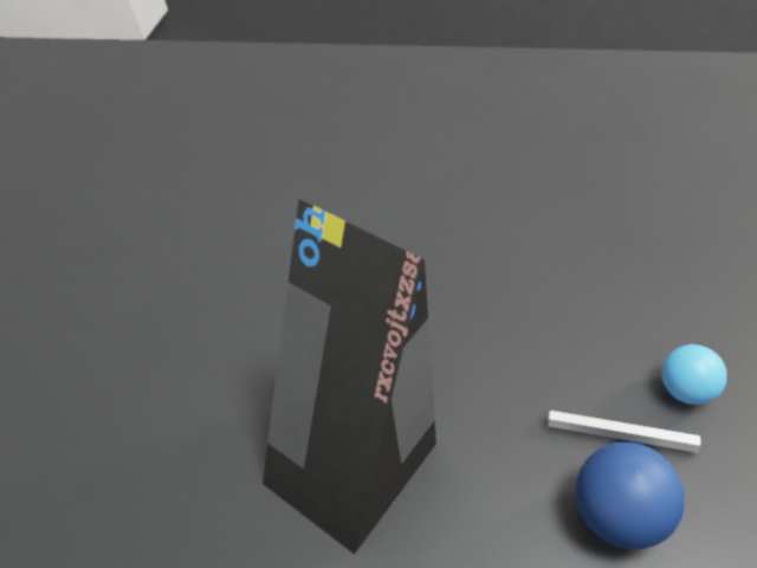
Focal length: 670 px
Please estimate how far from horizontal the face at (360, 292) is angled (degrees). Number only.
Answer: 64
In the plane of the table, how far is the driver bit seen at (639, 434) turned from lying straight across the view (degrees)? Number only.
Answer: 14
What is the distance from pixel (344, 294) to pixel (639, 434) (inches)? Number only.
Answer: 6
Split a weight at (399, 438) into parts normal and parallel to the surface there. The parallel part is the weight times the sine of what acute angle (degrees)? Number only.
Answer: 90
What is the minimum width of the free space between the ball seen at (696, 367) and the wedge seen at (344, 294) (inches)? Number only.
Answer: 4
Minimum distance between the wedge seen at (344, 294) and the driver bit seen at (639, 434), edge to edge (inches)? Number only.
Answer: 2
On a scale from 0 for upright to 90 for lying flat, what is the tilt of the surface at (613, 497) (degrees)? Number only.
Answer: 51
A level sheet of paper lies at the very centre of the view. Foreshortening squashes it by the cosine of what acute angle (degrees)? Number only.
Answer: 40
